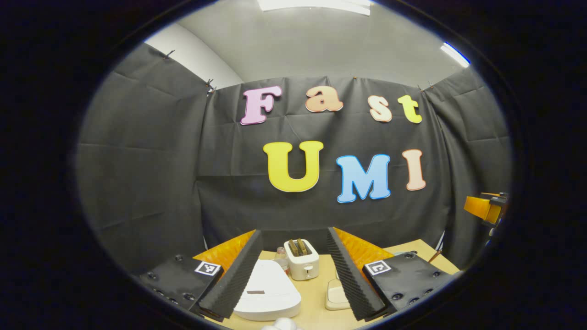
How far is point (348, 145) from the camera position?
83.6cm

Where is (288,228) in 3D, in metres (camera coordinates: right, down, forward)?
(-0.035, 0.433, 0.840)

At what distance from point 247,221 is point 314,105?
969 millimetres

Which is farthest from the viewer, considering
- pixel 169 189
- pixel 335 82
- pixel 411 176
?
pixel 335 82

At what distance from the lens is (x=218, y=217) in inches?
34.12

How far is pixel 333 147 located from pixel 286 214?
0.54m

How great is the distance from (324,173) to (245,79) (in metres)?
2.65

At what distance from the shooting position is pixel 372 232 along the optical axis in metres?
0.77

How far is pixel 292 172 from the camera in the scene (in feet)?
2.85

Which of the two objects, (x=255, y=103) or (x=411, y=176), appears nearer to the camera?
(x=411, y=176)

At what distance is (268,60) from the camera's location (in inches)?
68.81

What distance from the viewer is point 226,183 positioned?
0.88 meters

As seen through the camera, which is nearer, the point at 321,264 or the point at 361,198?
the point at 321,264

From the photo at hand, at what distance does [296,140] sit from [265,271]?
801mm

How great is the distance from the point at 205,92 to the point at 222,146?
24.39 inches

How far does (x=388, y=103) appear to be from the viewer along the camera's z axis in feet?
2.71

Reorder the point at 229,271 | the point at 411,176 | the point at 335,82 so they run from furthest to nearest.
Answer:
the point at 335,82 → the point at 411,176 → the point at 229,271

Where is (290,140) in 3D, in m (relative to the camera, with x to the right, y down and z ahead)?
(-0.020, -0.186, 0.882)

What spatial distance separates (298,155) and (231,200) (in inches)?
21.16

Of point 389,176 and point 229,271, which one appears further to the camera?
point 389,176

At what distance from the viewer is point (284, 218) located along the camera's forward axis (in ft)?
2.78

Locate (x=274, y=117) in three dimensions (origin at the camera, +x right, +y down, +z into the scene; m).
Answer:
(-0.130, -0.374, 0.906)

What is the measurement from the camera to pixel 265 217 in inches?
33.57
